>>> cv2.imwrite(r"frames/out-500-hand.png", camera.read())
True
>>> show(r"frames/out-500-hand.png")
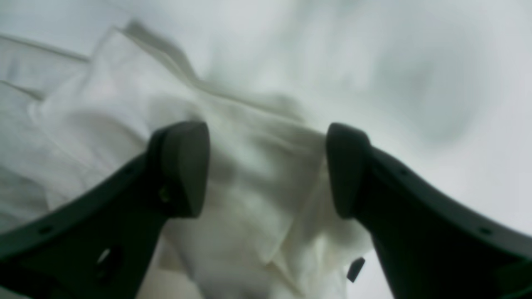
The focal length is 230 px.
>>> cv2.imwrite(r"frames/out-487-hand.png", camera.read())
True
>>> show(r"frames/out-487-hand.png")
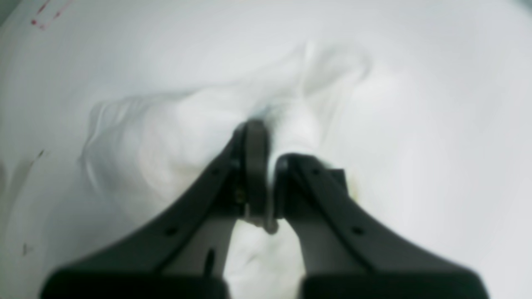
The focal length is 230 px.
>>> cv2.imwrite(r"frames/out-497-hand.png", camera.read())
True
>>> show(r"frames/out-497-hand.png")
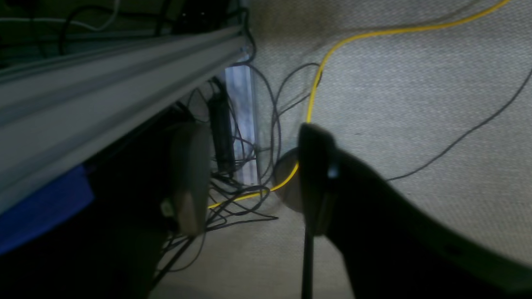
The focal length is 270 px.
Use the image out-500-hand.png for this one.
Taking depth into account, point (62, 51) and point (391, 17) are 243 millimeters apart.
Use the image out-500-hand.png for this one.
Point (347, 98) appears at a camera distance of 155 millimeters.
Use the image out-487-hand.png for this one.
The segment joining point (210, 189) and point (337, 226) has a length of 41 millimeters.
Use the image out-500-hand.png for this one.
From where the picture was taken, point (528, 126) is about 146 millimeters away.
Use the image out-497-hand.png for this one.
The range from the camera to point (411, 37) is 580 millimeters.
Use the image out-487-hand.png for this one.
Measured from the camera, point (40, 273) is 257 millimeters away.
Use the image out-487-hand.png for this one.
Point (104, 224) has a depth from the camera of 274 millimeters.
